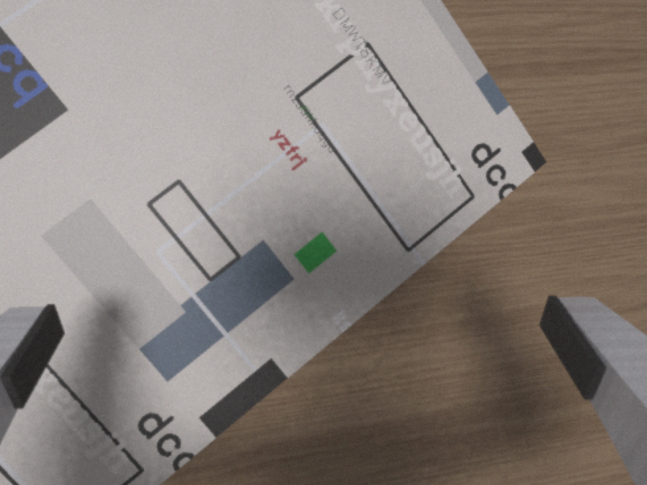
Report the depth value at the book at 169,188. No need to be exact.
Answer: Approx. 14 centimeters.
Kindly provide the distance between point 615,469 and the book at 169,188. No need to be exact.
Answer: Approx. 20 centimeters.
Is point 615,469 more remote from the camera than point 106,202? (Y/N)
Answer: Y.
